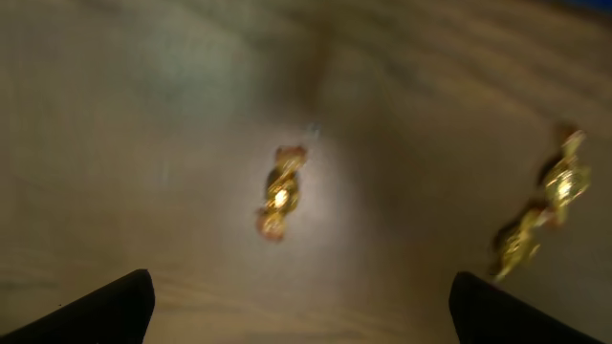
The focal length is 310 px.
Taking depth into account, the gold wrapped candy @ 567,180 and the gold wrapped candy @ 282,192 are 183 millimeters apart.
